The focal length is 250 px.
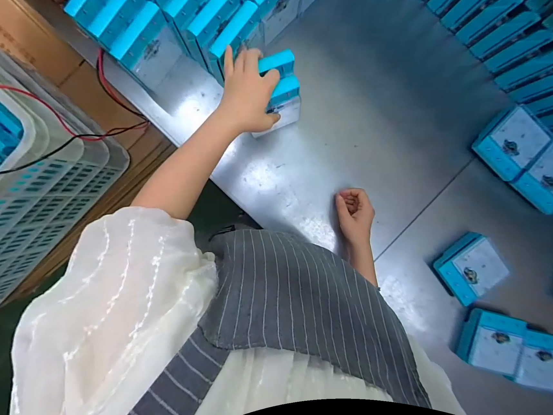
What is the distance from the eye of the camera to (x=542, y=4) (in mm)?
380

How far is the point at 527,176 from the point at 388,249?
295 millimetres

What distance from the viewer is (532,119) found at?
46.9cm

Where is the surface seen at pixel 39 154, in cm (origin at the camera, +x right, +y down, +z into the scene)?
(-40.8, -9.2, 42.4)

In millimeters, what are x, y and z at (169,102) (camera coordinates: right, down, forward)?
(-208, -203, 478)

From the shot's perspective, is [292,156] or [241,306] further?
[292,156]

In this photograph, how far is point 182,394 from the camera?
135 mm

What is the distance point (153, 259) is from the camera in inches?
7.74

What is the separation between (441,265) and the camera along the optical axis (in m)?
0.489

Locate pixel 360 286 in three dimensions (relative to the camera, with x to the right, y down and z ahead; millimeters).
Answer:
(101, 95, 296)

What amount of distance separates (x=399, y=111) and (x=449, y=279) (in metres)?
0.375

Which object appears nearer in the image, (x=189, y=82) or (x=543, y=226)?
(x=189, y=82)

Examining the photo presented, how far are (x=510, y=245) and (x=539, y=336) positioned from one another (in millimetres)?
205

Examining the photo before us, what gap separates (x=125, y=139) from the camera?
2.316 ft

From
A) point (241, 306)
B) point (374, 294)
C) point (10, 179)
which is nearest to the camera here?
point (241, 306)

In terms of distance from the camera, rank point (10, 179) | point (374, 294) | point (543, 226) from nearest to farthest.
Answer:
point (374, 294) < point (10, 179) < point (543, 226)

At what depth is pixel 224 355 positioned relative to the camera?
160 mm

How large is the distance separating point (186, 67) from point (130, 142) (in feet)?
1.155

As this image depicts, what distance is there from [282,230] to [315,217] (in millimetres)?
72

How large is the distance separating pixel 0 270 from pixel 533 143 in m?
1.210

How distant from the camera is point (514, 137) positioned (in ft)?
1.561

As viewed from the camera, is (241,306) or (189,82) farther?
(189,82)

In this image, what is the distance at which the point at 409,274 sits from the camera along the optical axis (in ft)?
1.697
